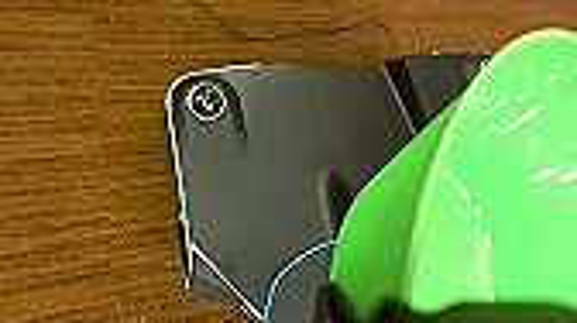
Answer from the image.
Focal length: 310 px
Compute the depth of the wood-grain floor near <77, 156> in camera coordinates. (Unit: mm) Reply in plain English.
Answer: The camera is separated from the wood-grain floor near <77, 156> by 668 mm.
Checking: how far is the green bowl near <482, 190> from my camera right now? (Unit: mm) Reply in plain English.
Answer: The depth of the green bowl near <482, 190> is 171 mm.
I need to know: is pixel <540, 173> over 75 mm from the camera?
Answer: yes
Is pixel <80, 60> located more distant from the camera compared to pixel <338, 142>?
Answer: yes
